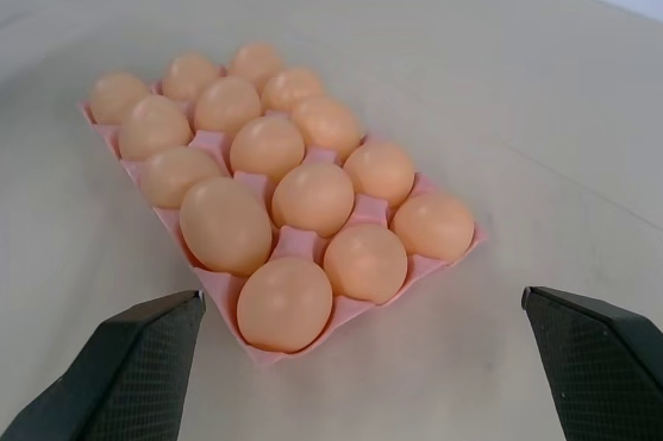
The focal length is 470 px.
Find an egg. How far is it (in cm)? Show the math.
Pixel: (285, 302)
Edge pixels: (278, 351), (290, 257)
Size in pixels = √((290 - 278)² + (351 - 257)²) = 95 px
Physical size ≈ 4.1 cm
Distance from the camera = focal length · physical size / size in pixels = 470 · 4.1 / 95 = 20.3 cm
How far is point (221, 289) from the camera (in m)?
0.214
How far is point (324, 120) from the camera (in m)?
0.286
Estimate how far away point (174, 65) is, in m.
0.318
